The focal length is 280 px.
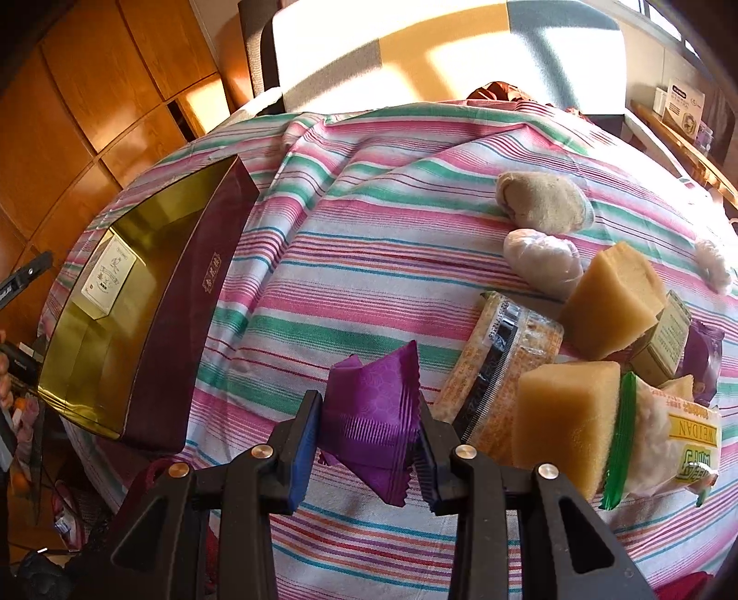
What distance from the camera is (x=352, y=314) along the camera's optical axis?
0.178m

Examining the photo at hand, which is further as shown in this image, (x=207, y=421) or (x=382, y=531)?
(x=207, y=421)

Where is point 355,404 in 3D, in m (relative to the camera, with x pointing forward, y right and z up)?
(0.096, -0.002, -0.028)

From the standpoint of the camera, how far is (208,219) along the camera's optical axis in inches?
7.51

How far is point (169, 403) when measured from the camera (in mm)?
147

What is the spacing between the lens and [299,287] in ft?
0.636

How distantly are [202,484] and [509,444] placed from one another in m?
0.123

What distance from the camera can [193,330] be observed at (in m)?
0.177

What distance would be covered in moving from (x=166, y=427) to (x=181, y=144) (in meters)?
1.296

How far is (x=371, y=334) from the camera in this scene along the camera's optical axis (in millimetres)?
170

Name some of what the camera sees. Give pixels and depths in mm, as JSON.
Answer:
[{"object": "striped sheet", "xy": [369, 240], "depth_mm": 207}, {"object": "purple foil sachet", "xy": [374, 416], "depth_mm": 93}]

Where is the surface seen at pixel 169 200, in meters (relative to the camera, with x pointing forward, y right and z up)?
(0.281, -0.250, 0.158)

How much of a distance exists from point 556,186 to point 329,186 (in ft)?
0.677

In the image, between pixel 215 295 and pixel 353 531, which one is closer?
pixel 353 531

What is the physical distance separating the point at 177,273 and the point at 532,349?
221 mm

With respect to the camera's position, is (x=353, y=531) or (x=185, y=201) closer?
(x=353, y=531)

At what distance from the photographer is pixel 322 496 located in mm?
127

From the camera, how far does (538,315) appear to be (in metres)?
0.139
